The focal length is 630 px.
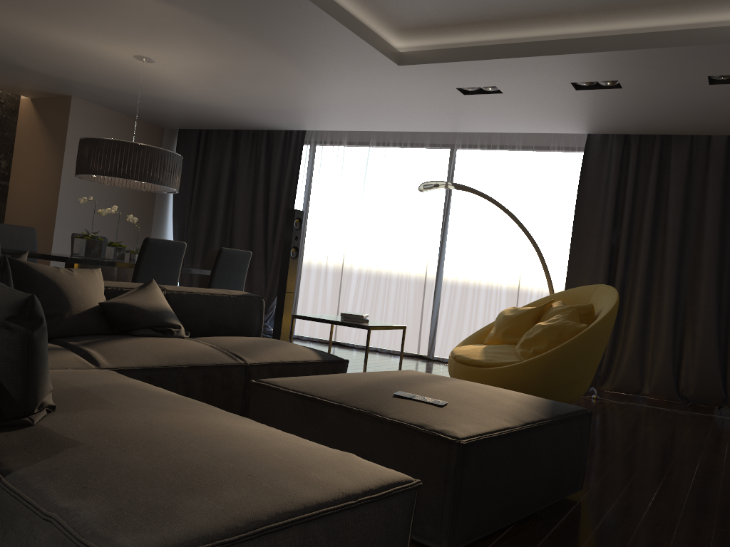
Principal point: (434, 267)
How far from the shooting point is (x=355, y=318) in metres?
3.98

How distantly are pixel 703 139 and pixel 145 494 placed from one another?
5936 mm

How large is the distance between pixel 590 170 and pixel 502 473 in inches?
185

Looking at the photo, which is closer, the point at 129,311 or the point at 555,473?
the point at 555,473

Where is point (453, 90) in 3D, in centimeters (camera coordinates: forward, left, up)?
(527, -17, 149)

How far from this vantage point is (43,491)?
3.77 feet

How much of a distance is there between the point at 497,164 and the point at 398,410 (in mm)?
5174

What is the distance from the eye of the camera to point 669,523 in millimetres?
2521

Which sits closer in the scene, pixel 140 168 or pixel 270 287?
pixel 140 168

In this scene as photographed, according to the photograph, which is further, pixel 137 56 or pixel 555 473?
pixel 137 56

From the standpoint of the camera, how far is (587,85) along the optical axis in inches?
189

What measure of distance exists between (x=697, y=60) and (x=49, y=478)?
13.7 feet

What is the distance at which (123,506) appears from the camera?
1.10 meters

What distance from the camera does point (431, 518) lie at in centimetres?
196

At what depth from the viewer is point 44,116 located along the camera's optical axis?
23.5 feet

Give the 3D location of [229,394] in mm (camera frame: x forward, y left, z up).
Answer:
(2847, 927, -577)

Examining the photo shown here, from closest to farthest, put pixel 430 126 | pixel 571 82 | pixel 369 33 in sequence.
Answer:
1. pixel 369 33
2. pixel 571 82
3. pixel 430 126

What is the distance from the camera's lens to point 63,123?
276 inches

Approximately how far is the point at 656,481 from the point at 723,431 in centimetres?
194

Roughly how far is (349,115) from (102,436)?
5425 millimetres

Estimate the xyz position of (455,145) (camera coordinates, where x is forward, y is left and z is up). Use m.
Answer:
(7.16, -0.24, 1.39)

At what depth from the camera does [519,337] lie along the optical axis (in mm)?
4746

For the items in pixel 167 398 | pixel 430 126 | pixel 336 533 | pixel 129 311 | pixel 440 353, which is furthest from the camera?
pixel 440 353
